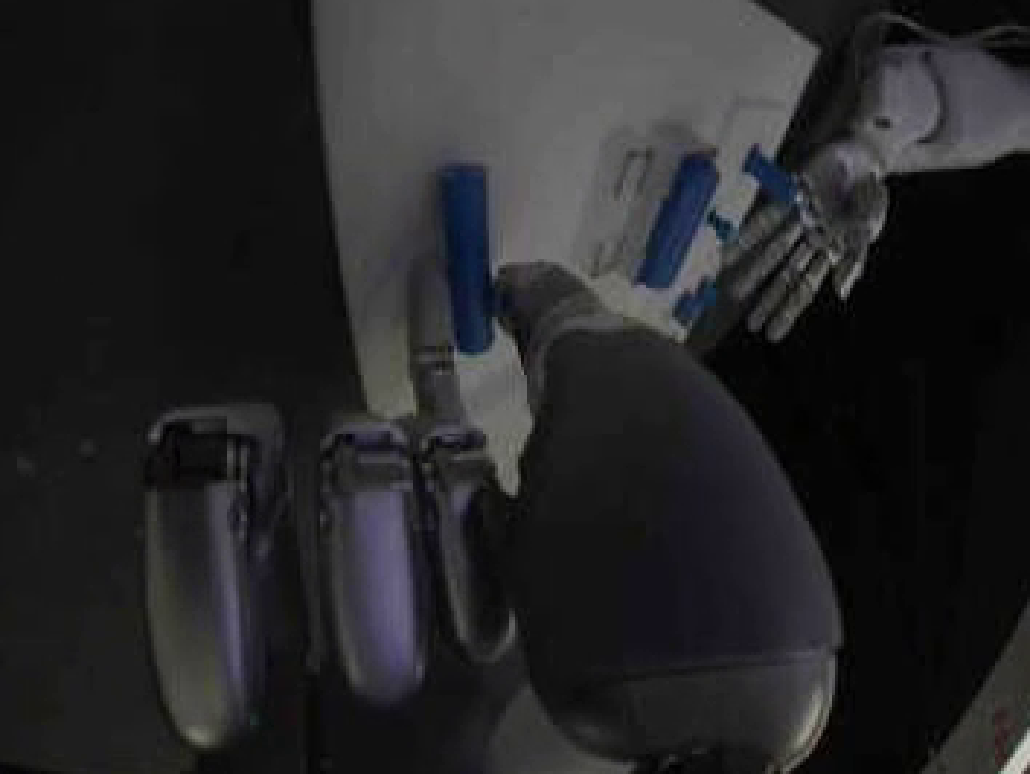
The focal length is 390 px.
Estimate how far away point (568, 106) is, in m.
0.136
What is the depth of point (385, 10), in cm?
7.8
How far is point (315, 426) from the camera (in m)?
0.155
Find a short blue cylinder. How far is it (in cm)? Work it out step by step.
Position in the image: (461, 219)
Edge pixels: (461, 163), (471, 352)
Size in the image = √((471 − 461)² + (352 − 163)²) = 189 px
Actual size ≈ 6.0 cm
Depth = focal length × actual size ÷ size in the image = 390 × 6.0 ÷ 189 = 12.4 cm
